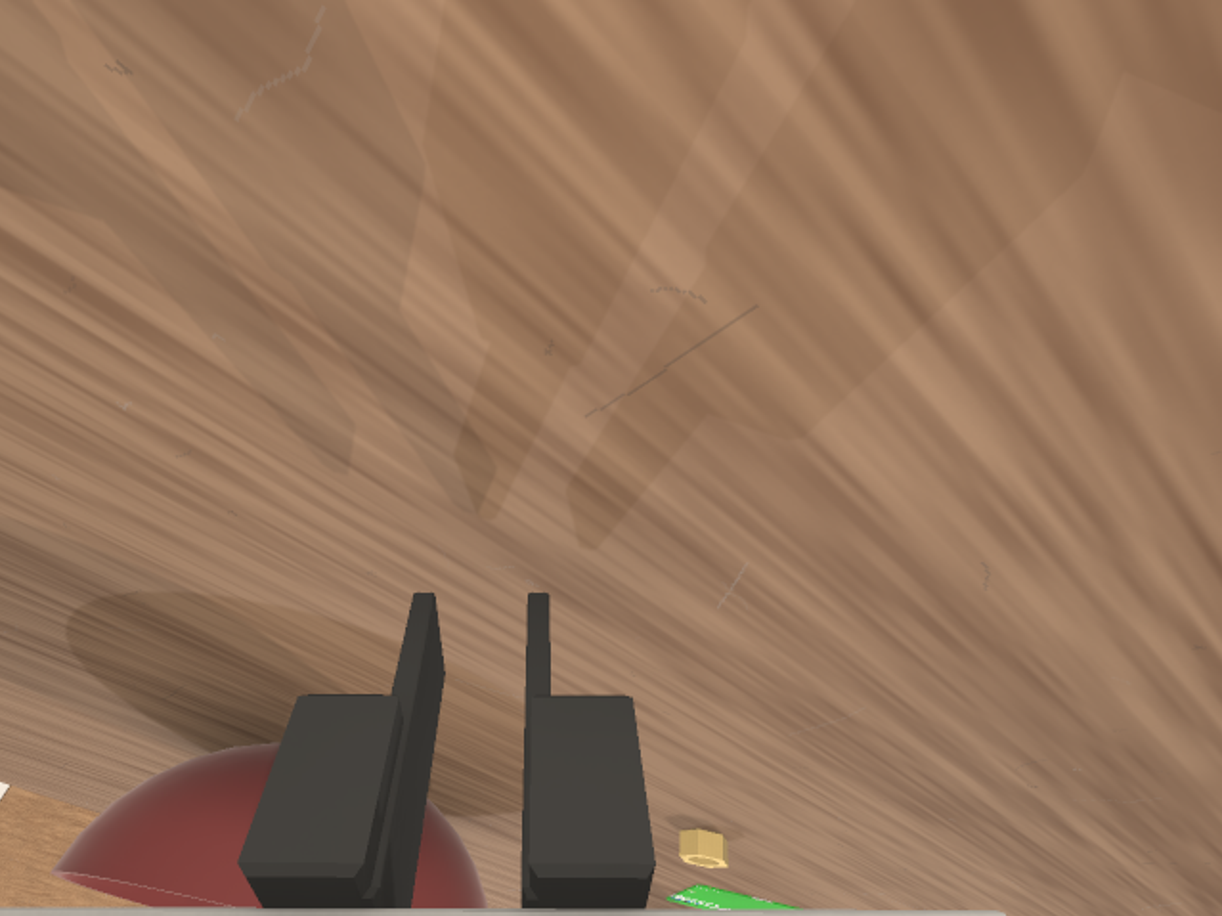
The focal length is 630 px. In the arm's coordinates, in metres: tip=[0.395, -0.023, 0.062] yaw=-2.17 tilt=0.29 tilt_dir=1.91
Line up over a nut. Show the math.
Nut: at (704, 846)
Spot straight below the gripper: (501, 566)
Error right in the image ~ 0.070 m
Error up in the image ~ -0.159 m
Image right, in the arm's axes = (cos(yaw), sin(yaw)) = (cos(-2.17), sin(-2.17)) = (-0.564, -0.826)
Image up, in the arm's axes = (-sin(yaw), cos(yaw)) = (0.826, -0.564)
Move = error right * image right + error up * image up = 0.070 * (-0.564, -0.826) + (-0.159) * (0.826, -0.564) = (-0.171, 0.032) m
Target = tip + move = (0.395, -0.023) + (-0.171, 0.032) = (0.224, 0.009) m
Distance to move = sqrt((-0.171)**2 + 0.032**2) = 0.174 m
Already lined up (within 0.02 m)? 0.174 >= 0.02, so no
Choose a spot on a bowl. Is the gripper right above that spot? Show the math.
Bowl: at (207, 834)
Spot straight below the gripper: (501, 566)
Error right in the image ~ -0.086 m
Error up in the image ~ -0.107 m
Image right, in the arm's axes = (cos(yaw), sin(yaw)) = (cos(-2.17), sin(-2.17)) = (-0.564, -0.826)
Image up, in the arm's axes = (-sin(yaw), cos(yaw)) = (0.826, -0.564)
Move = error right * image right + error up * image up = -0.086 * (-0.564, -0.826) + (-0.107) * (0.826, -0.564) = (-0.040, 0.131) m
Target = tip + move = (0.395, -0.023) + (-0.040, 0.131) = (0.355, 0.108) m
Distance to move = sqrt((-0.040)**2 + 0.131**2) = 0.137 m
Lined up (within 0.02 m)? 0.137 >= 0.02, so no
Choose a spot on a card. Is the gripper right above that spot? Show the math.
Card: at (723, 899)
Spot straight below the gripper: (501, 566)
Error right in the image ~ 0.101 m
Error up in the image ~ -0.274 m
Image right, in the arm's axes = (cos(yaw), sin(yaw)) = (cos(-2.17), sin(-2.17)) = (-0.564, -0.826)
Image up, in the arm's axes = (-sin(yaw), cos(yaw)) = (0.826, -0.564)
Move = error right * image right + error up * image up = 0.101 * (-0.564, -0.826) + (-0.274) * (0.826, -0.564) = (-0.283, 0.071) m
Target = tip + move = (0.395, -0.023) + (-0.283, 0.071) = (0.112, 0.048) m
Distance to move = sqrt((-0.283)**2 + 0.071**2) = 0.292 m
Lined up (within 0.02 m)? 0.292 >= 0.02, so no
